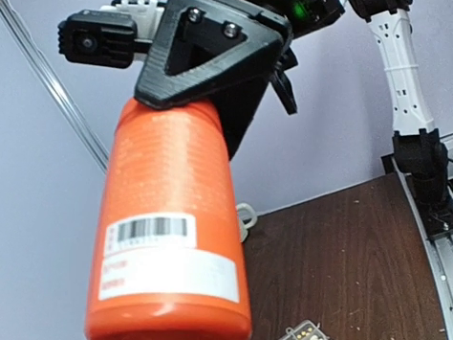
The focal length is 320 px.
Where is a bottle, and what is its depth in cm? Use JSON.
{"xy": [168, 301], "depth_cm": 7.9}
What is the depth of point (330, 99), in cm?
63.6
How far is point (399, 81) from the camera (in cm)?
39.0
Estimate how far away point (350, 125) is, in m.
0.649
